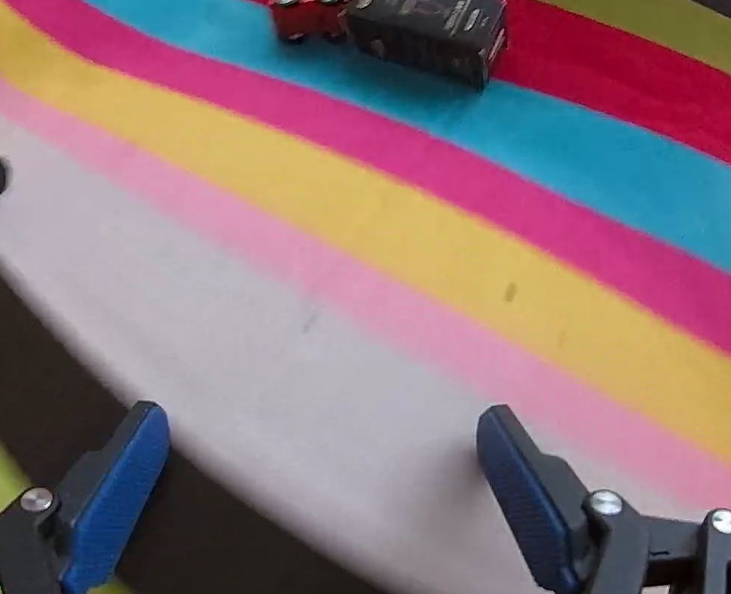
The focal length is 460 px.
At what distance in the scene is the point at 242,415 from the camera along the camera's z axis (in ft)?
0.348

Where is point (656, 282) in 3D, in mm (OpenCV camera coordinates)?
(104, -5, 141)

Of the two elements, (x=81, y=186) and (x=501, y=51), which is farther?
(x=501, y=51)

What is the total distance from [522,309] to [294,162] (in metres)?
0.094

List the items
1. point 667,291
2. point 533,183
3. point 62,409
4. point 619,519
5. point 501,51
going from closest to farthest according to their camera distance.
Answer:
1. point 619,519
2. point 62,409
3. point 667,291
4. point 533,183
5. point 501,51

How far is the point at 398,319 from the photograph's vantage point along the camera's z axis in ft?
0.411

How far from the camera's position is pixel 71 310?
11.7cm

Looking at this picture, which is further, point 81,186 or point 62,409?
point 81,186

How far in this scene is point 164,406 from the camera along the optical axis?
0.105m

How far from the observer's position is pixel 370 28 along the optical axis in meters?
0.195

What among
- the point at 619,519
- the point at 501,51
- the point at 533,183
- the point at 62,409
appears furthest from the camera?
the point at 501,51

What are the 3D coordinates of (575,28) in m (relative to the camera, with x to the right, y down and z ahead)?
(0.119, -0.145, 0.205)

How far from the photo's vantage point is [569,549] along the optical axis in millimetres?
66

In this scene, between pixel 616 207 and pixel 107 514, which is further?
pixel 616 207

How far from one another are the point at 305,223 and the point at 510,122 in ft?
0.350

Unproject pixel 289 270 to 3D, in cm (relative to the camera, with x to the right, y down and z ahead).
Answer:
(-2.2, -0.8, 13.2)

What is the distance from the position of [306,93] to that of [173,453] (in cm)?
15.9

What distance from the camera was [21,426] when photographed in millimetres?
95

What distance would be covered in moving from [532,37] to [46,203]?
0.246 meters

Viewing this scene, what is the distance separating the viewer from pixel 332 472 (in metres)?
0.100

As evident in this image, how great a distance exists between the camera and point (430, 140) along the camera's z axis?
17.4 centimetres

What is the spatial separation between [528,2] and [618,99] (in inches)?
3.08

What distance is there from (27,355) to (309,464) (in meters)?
0.087
